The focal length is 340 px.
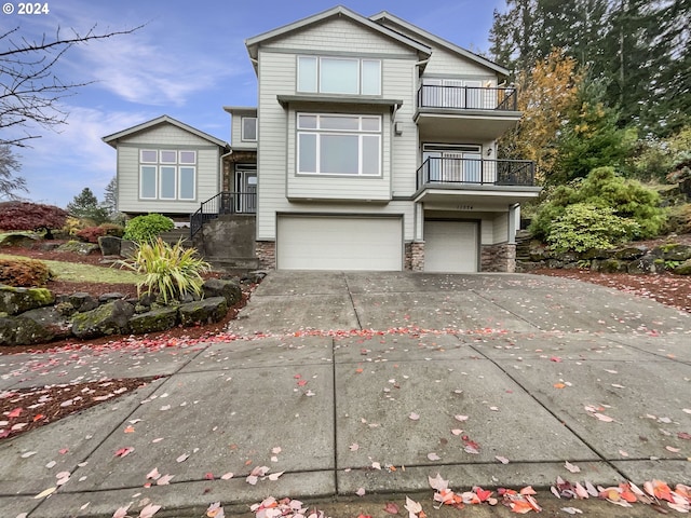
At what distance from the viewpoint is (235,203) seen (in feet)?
50.6

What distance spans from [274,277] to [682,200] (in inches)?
607

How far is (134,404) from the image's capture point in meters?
3.06

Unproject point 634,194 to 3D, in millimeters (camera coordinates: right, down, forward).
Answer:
(9832, -2187, 11547)

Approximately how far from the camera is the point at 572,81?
1867cm

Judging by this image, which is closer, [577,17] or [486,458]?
[486,458]

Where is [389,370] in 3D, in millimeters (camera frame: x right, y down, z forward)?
(464, 1186, 3600)

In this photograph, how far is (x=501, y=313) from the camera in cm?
655

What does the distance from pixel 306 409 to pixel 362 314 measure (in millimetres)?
3846

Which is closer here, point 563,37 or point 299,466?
point 299,466

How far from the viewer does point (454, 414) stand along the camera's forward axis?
2730 mm

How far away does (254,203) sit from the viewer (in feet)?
49.5

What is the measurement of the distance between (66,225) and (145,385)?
13883 millimetres

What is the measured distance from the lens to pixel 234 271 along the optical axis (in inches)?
424

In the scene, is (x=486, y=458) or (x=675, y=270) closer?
(x=486, y=458)

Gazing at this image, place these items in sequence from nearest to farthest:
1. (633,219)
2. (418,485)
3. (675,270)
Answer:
(418,485), (675,270), (633,219)

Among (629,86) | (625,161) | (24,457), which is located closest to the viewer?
(24,457)

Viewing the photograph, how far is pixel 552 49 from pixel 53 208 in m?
29.0

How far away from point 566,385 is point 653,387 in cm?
78

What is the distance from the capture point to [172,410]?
290 cm

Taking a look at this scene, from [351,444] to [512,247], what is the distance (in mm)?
11785

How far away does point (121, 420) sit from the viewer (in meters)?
2.78

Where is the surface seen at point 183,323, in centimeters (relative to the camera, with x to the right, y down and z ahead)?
(-284, 112, 594)
